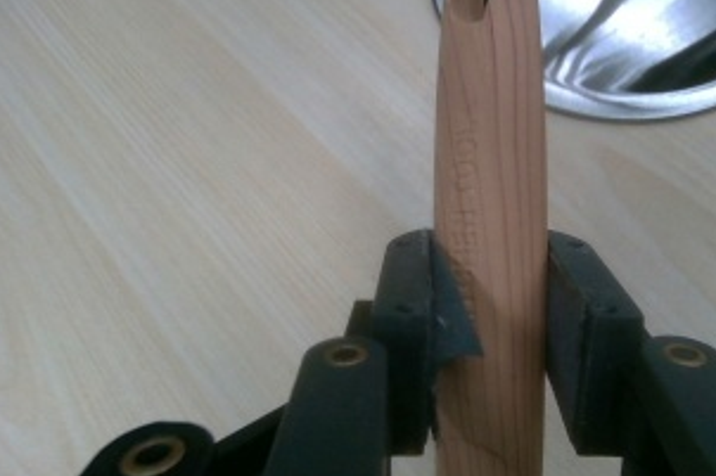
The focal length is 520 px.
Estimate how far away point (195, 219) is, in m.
0.172
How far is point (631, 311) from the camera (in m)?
0.074
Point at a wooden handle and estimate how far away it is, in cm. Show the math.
Position in the image: (489, 91)
Edges: (437, 235), (546, 235)
Size in the image = 546 − 437 = 109 px
Physical size ≈ 1.9 cm
Distance = focal length × physical size ÷ size in the image = 520 × 1.9 ÷ 109 = 9.1 cm
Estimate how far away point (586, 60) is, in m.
0.176
